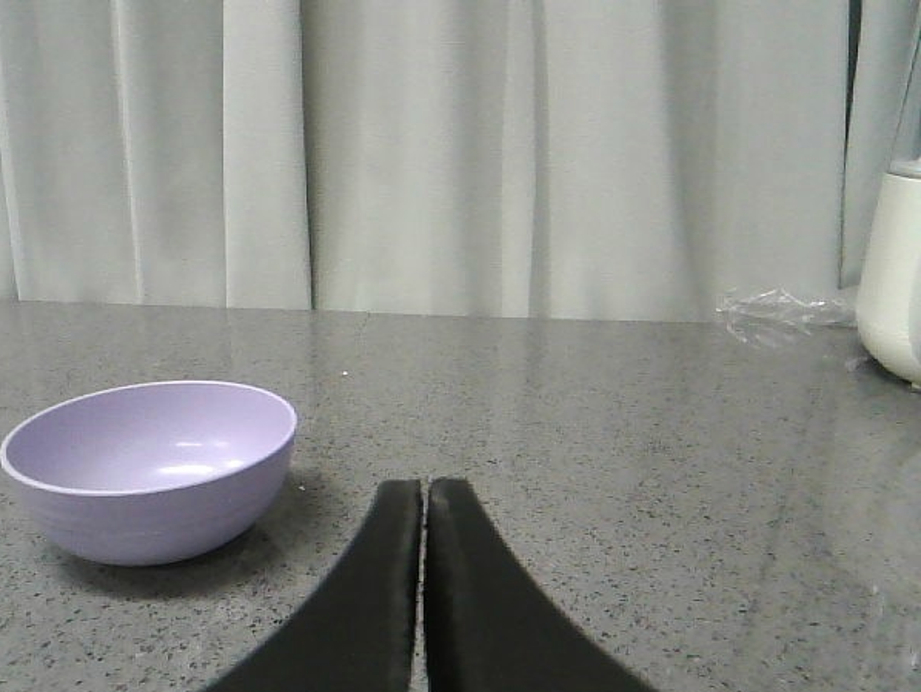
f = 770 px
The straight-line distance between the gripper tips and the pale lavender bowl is 33.0 cm.
